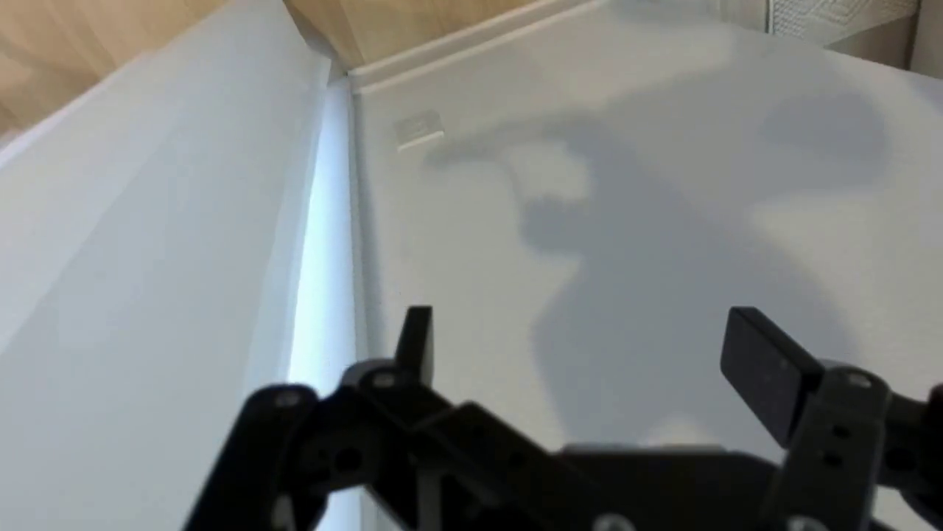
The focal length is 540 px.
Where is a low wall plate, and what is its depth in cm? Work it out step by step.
Position in the image: (418, 130)
Edge pixels: (396, 135), (440, 121)
Size in the image = √((440 - 396)² + (135 - 121)²) = 46 px
Actual size ≈ 6.6 cm
Distance from the camera = focal length · actual size / size in the image = 540 · 6.6 / 46 = 77.5 cm
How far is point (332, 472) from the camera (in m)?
0.11
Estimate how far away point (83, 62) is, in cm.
103.4
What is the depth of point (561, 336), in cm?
37.3
